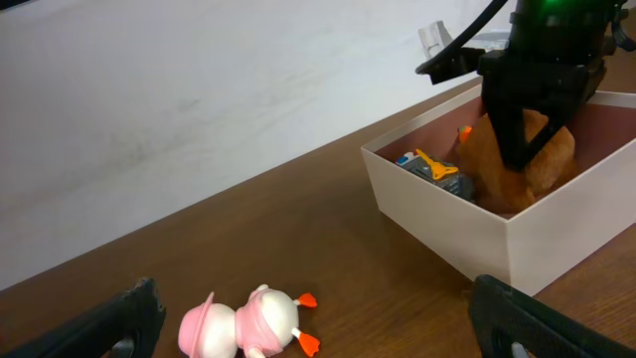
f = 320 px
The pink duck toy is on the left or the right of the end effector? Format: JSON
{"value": "left"}

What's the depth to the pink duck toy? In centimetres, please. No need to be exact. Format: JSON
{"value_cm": 27}

